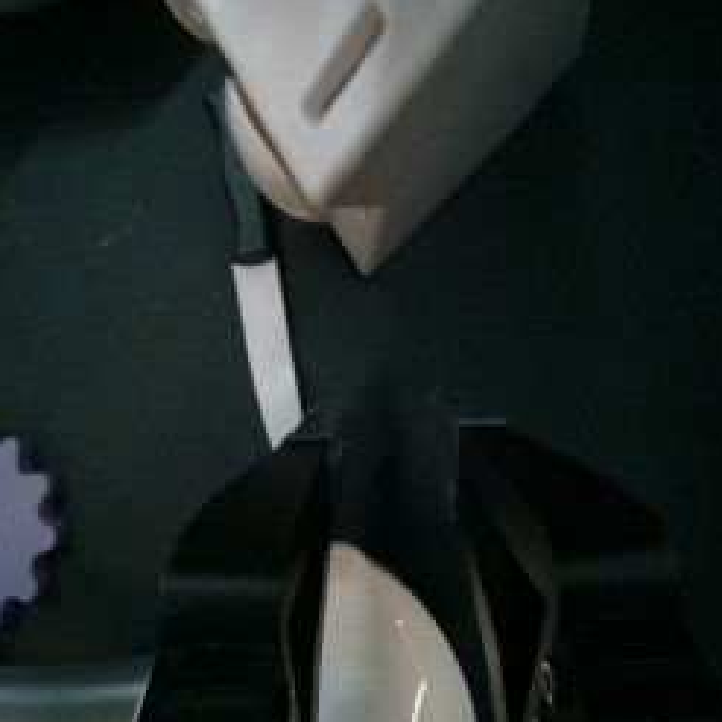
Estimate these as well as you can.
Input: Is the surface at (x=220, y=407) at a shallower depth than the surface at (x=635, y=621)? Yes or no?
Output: No.
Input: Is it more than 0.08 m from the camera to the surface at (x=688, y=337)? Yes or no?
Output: Yes.
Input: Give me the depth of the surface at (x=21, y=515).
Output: 0.163 m.
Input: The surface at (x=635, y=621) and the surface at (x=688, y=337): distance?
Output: 0.150 m.
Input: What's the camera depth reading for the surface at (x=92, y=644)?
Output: 0.165 m.
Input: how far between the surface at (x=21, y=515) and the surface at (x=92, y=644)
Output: 0.043 m.
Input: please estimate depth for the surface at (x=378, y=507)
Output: 0.173 m.
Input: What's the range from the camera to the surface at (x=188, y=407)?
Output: 0.173 m.
